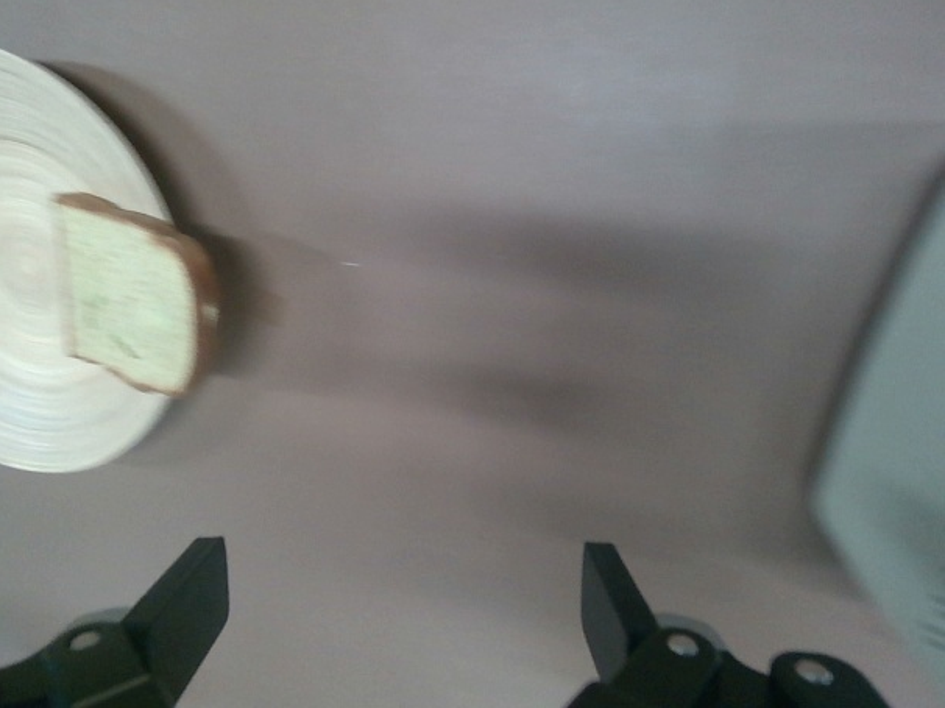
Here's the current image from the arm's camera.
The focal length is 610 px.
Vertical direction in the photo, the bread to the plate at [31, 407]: down.
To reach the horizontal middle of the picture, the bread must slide right.
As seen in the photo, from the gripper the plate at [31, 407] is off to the left.
